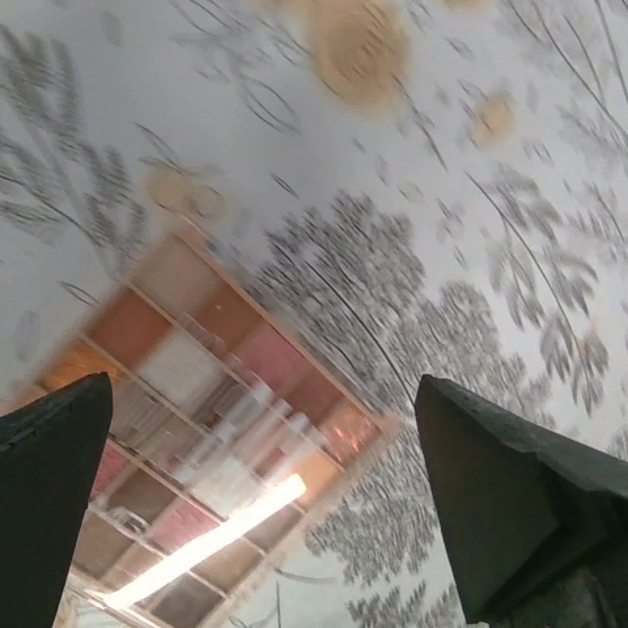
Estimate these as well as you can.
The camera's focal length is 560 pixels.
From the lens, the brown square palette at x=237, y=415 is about 7.0 inches away.
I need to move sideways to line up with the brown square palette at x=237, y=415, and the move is 0.3 inches to the left.
